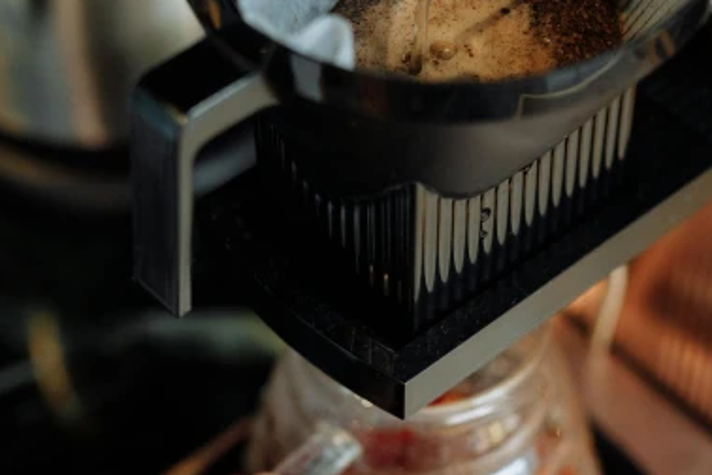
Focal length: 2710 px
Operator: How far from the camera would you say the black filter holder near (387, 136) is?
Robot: ~63.5 centimeters
